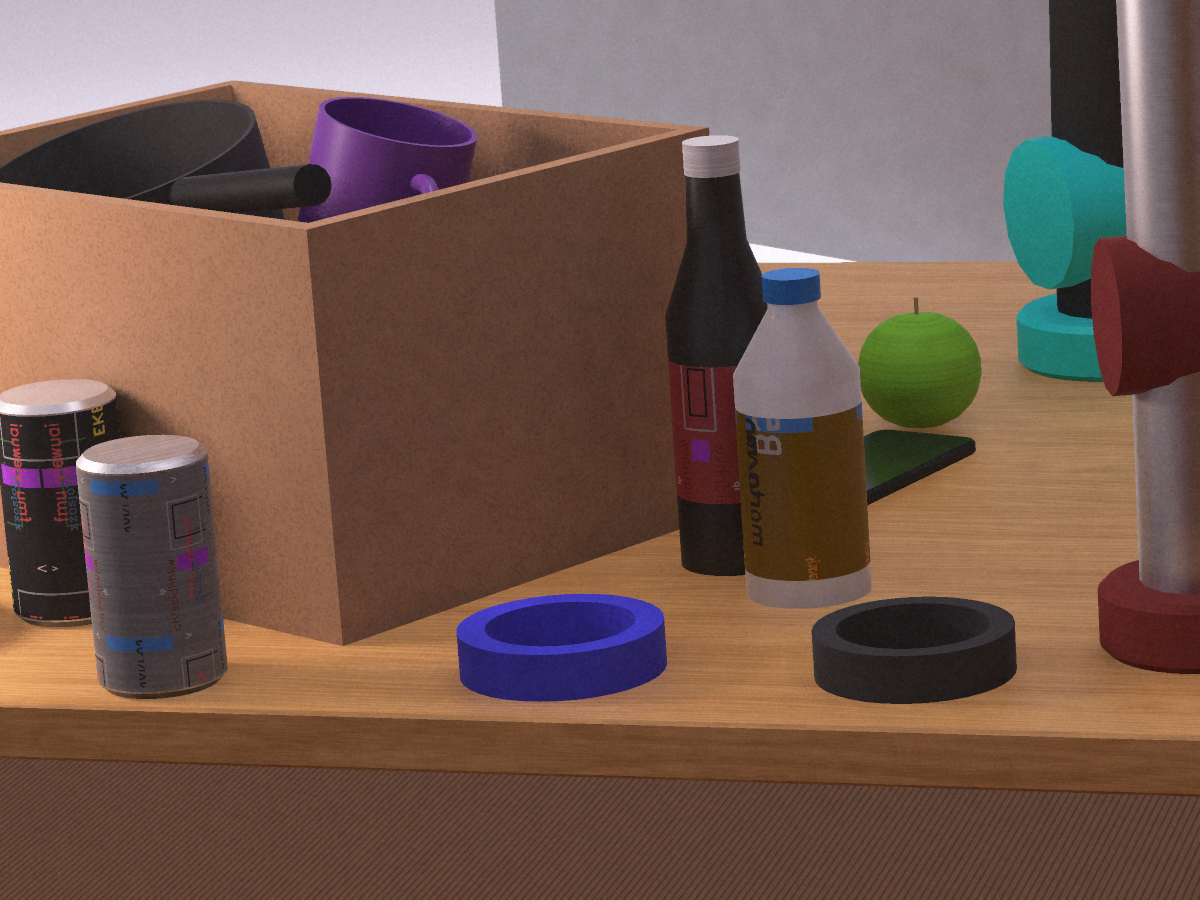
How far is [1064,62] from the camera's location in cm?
263.7

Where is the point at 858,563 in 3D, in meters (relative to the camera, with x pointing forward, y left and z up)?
(2.231, -0.135, -0.059)

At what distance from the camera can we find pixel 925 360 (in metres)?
2.536

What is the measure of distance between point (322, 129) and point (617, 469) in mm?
251

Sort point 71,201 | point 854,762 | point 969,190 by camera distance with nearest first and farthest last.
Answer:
point 854,762 → point 71,201 → point 969,190

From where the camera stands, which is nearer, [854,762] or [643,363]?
[854,762]

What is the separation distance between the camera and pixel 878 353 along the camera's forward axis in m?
2.549

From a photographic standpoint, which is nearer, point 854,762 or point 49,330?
point 854,762

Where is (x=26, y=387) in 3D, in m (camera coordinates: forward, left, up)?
(2.299, 0.308, 0.034)

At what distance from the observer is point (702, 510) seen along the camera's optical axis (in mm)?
2289

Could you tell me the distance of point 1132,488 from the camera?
240.9 centimetres

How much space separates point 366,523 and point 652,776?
24.2cm

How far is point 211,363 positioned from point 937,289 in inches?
32.77

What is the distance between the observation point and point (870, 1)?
283.50 inches

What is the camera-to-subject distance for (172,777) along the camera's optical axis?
4.889 metres

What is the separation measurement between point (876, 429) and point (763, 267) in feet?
1.617

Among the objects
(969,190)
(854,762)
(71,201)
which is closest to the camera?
(854,762)

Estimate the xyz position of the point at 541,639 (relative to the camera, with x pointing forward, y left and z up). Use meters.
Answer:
(2.184, 0.030, -0.097)

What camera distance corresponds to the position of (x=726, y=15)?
749.8 centimetres

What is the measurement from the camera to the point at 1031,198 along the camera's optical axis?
2672 millimetres

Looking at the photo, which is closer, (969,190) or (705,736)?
(705,736)

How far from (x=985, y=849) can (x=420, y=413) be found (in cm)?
233.2

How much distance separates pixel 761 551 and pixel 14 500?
15.68 inches
